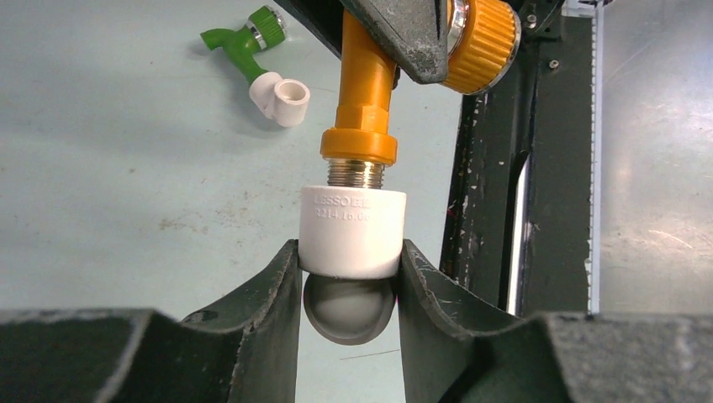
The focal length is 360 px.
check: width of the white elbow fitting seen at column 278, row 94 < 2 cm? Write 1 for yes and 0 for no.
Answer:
0
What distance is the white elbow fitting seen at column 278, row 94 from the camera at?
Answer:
Its depth is about 32.8 cm.
